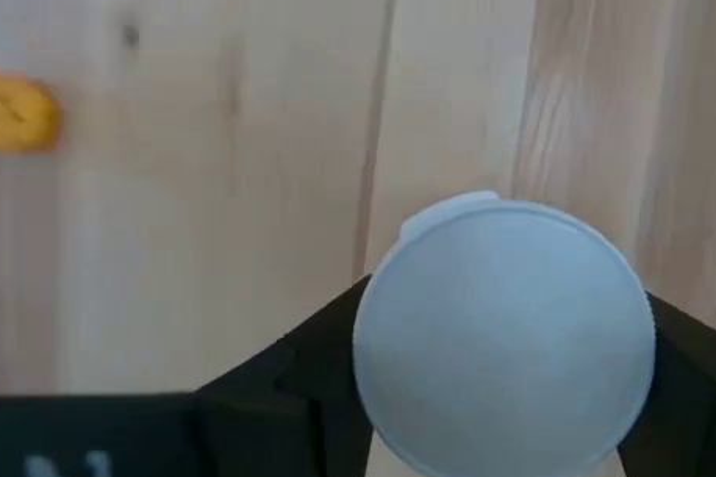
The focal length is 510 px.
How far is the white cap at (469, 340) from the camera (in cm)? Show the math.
True size ≈ 4.5 cm
Edge pixels: (354, 340), (654, 340)
Apparent size = 654 - 354 = 300 px
Distance = focal length · true size / apparent size = 510 · 4.5 / 300 = 7.7 cm
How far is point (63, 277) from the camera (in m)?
0.158
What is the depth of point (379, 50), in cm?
15.7
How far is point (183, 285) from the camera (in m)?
0.161
